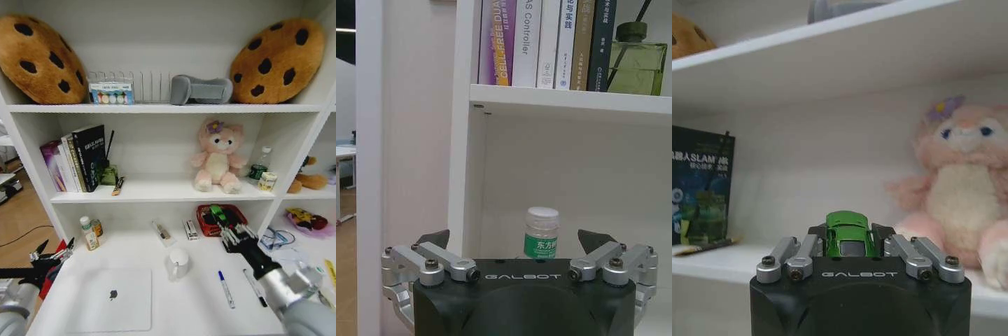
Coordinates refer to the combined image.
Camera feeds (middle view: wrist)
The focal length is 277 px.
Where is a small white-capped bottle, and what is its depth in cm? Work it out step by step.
Pixel: (541, 233)
Endpoints: (525, 231), (557, 234)
Apparent size = √((557 - 525)² + (234 - 231)²) = 32 px
Real size ≈ 3.9 cm
Distance from the camera = focal length · real size / apparent size = 277 · 3.9 / 32 = 33.8 cm
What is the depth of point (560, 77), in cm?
33.8
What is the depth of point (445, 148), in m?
0.549
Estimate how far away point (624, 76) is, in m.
0.396
